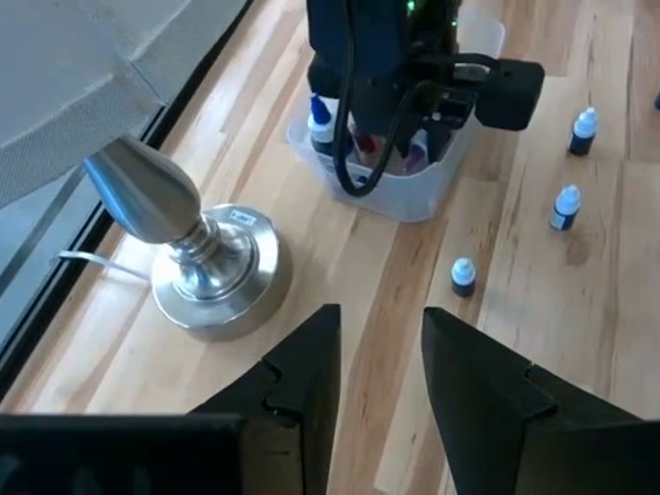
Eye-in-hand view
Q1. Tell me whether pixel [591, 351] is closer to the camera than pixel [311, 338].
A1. no

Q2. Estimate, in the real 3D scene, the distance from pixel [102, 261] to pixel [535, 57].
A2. Around 52.2 cm, point to point.

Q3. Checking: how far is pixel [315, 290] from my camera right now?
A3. 41.0 cm from the camera.

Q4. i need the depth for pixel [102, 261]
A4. About 48.0 cm.

